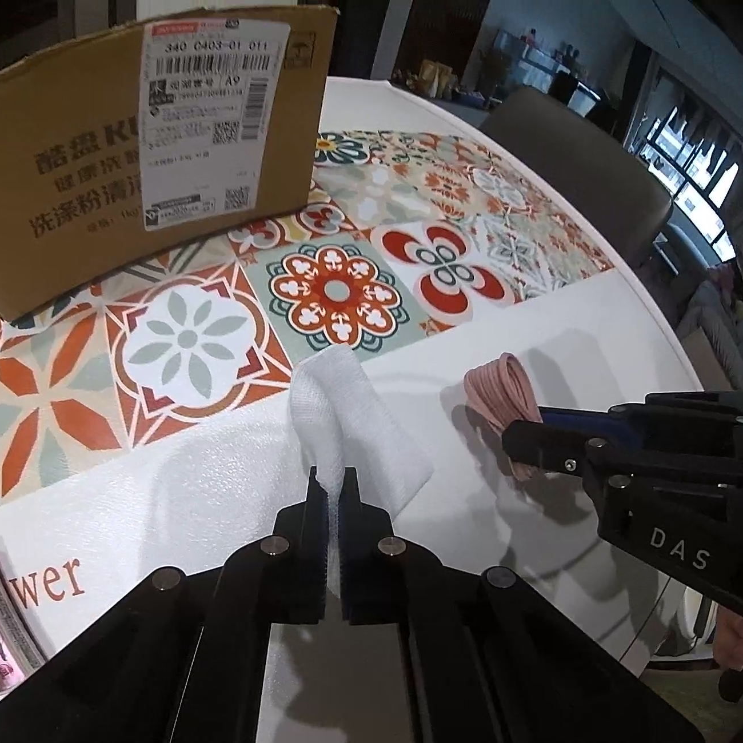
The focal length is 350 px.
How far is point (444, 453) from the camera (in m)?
0.164
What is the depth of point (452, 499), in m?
0.154
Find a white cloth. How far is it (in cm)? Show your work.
Location: (366, 432)
Edge pixels: (297, 365), (400, 510)
Span in pixels = sqrt((400 - 297)^2 + (510 - 365)^2) = 178 px
True span: about 7.7 cm
Depth = focal length * true span / span in pixels = 350 * 7.7 / 178 = 15.1 cm
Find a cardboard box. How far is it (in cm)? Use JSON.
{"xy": [74, 197], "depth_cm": 12.3}
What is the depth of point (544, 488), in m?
0.164
